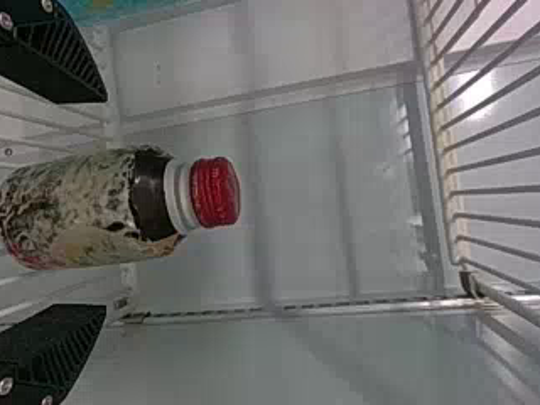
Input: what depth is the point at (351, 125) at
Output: Approximately 13.0 inches.
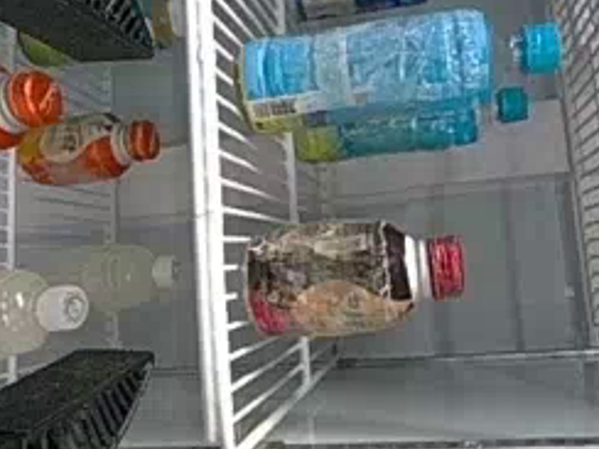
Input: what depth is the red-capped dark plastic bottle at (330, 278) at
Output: Approximately 12.1 inches.
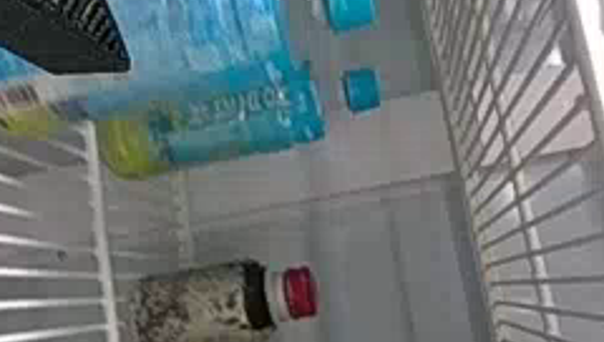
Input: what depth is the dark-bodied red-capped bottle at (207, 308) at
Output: Approximately 14.7 inches.
